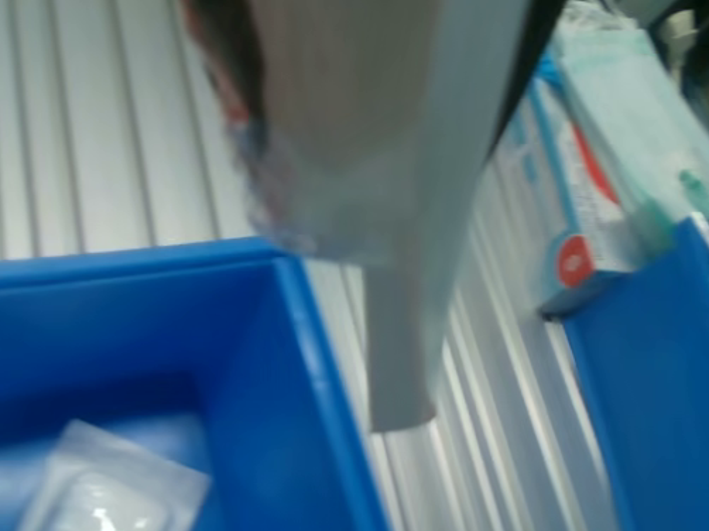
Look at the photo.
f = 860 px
How far into the scene is pixel (537, 102), counting from the camera, in centimeters? Answer: Approx. 62.0 centimetres.
In this picture, how far from the camera is pixel (197, 165), in centimeters? Answer: Approx. 52.3 centimetres.
How far does the camera sit from pixel (543, 103), in centimeters? Answer: Approx. 61.6 centimetres.
does pixel (110, 513) sit closer to the lens than pixel (76, 204) does Answer: Yep.
Judge whether pixel (475, 348) lies more than 30 centimetres away from the camera. Answer: Yep.
Pixel (197, 165) is how far from pixel (16, 331), in centimeters? Answer: Approx. 21.1 centimetres.
how far is pixel (76, 204) from pixel (110, 513) in real life
(Unit: centimeters) Answer: Approx. 17.9 centimetres.
